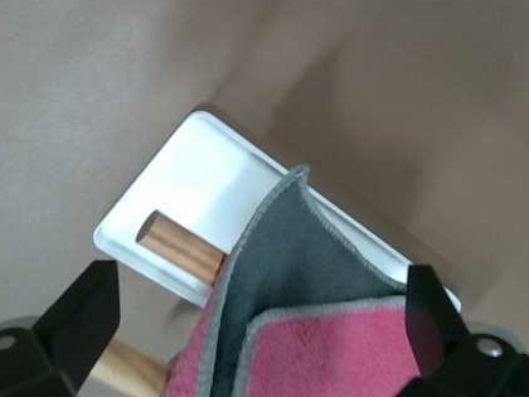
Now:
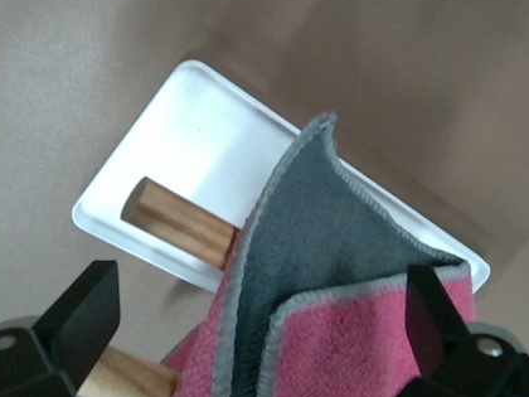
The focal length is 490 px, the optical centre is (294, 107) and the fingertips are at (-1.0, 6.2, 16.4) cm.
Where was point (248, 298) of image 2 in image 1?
[231, 310]
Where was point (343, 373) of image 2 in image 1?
[304, 376]
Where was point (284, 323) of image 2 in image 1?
[258, 332]
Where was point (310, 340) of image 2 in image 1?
[278, 347]
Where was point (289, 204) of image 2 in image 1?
[269, 237]
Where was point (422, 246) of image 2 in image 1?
[386, 278]
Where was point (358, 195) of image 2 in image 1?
[330, 232]
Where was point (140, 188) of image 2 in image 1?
[151, 219]
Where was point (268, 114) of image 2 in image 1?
[263, 158]
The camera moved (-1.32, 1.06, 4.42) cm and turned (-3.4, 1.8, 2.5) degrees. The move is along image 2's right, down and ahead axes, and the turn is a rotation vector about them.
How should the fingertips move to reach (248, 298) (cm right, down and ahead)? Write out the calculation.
Match in image 1: (231, 310)
Lens distortion: small
With the camera's turn undone = (231, 310) rotated by (3.4, -1.8, -2.5) degrees = (225, 280)
Parallax in x = 225 − 248 = -23 px
Pixels from centre = 225 − 294 = -69 px
Depth = (focal length × move right − pixels from centre × move ahead) / parallax = (490 × (-1.32) − (-69) × 4.42) / (-23) = (-646.8 − (-304.98)) / (-23) = -341.82 / (-23) = 14.9 cm
Right of the camera = (x − centre x) × depth / focal length = (248 − 294) × 14.9 / 490 = -1.4 cm
Down from the camera = (y − centre y) × depth / focal length = (298 − 107) × 14.9 / 490 = 5.8 cm
From the fingertips = (right, down, depth) − fingertips = (-1.4, 5.8, 14.9) − (-1.0, 6.2, 16.4) = (-0.4, -0.4, -1.5) cm
Between the fingers? yes
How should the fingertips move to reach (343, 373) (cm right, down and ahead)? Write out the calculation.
Match in image 1: (304, 376)
Lens distortion: small
With the camera's turn undone = (304, 376) rotated by (3.4, -1.8, -2.5) degrees = (299, 339)
Parallax in x = 299 − 343 = -44 px
Pixels from centre = 299 − 294 = 5 px
Depth = (focal length × move right − pixels from centre × move ahead) / parallax = (490 × (-1.32) − 5 × 4.42) / (-44) = (-646.8 − 22.1) / (-44) = -668.9 / (-44) = 15.2 cm
Right of the camera = (x − centre x) × depth / focal length = (343 − 294) × 15.2 / 490 = 1.5 cm
Down from the camera = (y − centre y) × depth / focal length = (373 − 107) × 15.2 / 490 = 8.3 cm
From the fingertips = (right, down, depth) − fingertips = (1.5, 8.3, 15.2) − (-1.0, 6.2, 16.4) = (2.5, 2.1, -1.2) cm
Between the fingers? no
